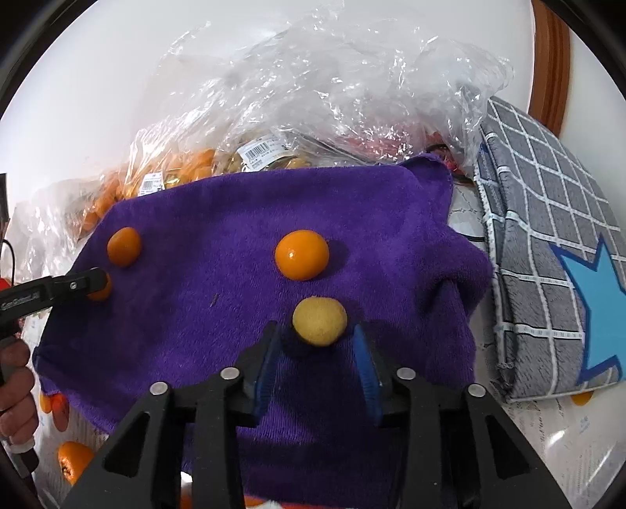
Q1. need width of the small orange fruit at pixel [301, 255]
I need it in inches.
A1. 1.3 in

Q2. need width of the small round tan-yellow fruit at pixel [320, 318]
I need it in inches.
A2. 1.0 in

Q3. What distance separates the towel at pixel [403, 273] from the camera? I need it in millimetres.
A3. 134 mm

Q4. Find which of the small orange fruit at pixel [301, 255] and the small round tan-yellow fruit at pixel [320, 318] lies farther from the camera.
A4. the small orange fruit

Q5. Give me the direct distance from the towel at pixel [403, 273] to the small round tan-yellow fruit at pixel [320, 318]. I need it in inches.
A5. 2.2 in

